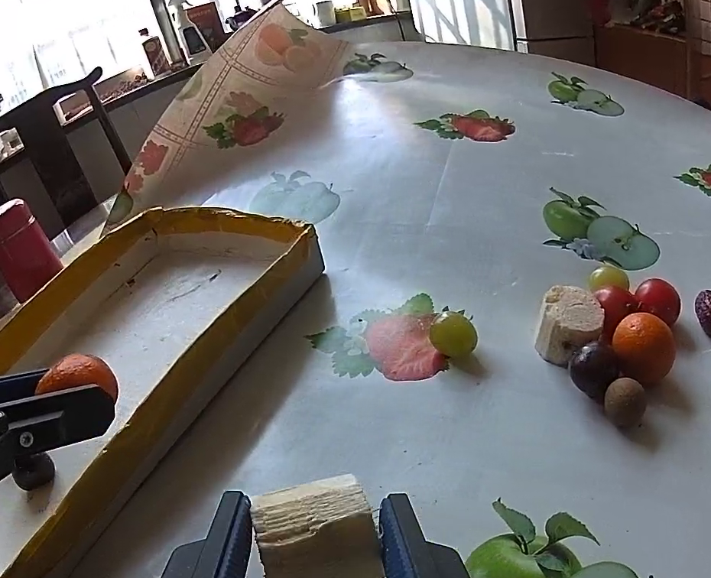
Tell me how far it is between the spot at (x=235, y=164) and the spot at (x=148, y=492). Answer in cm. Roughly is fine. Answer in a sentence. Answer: A string stretched from the spot at (x=235, y=164) to the spot at (x=148, y=492) would measure 37 centimeters.
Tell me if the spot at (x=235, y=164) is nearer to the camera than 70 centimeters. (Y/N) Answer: Y
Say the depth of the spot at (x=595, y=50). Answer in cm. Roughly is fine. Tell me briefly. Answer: The spot at (x=595, y=50) sits 163 centimeters from the camera.
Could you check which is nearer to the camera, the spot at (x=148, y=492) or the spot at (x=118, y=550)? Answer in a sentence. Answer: Comparing the spot at (x=148, y=492) and the spot at (x=118, y=550), the smaller distance from the camera belongs to the spot at (x=118, y=550).
